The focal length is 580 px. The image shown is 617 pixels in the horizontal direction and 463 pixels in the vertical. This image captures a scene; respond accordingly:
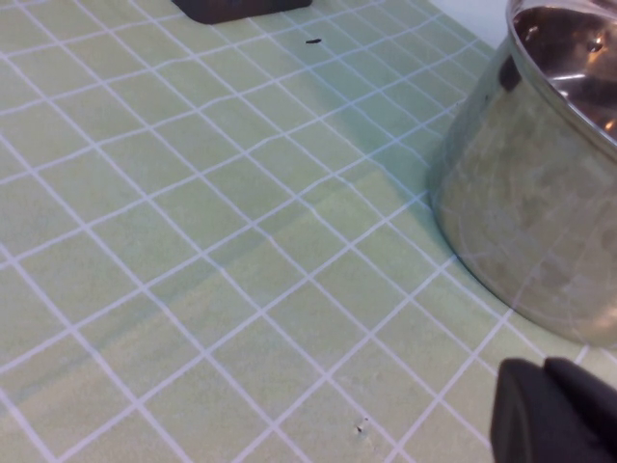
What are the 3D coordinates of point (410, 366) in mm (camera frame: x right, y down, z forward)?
(56, 66, 319)

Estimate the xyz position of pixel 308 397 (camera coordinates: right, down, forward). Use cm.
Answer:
(0.1, 7.6, 28.9)

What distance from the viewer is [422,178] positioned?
1.422 feet

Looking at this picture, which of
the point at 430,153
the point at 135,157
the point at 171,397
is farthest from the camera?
the point at 430,153

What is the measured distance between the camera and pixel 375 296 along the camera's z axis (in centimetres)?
34.4

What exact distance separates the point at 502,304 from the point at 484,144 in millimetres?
103

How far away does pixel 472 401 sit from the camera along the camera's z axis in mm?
318

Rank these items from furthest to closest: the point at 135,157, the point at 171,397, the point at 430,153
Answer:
1. the point at 430,153
2. the point at 135,157
3. the point at 171,397

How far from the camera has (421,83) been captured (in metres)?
0.525

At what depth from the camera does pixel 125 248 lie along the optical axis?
12.34 inches

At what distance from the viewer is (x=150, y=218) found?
33.2 centimetres

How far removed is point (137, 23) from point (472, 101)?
25.7 centimetres

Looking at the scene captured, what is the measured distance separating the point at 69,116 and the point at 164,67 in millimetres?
89

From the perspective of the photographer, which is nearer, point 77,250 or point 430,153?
point 77,250

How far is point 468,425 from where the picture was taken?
30.7cm

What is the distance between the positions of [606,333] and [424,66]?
0.988 ft

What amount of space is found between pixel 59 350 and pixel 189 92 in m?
0.217

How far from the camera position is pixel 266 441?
0.268m

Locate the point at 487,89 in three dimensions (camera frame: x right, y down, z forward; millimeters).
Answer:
(108, -93, 352)

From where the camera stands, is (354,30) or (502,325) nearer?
(502,325)

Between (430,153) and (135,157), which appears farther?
(430,153)

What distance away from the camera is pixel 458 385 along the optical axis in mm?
321

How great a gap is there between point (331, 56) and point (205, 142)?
0.581 feet
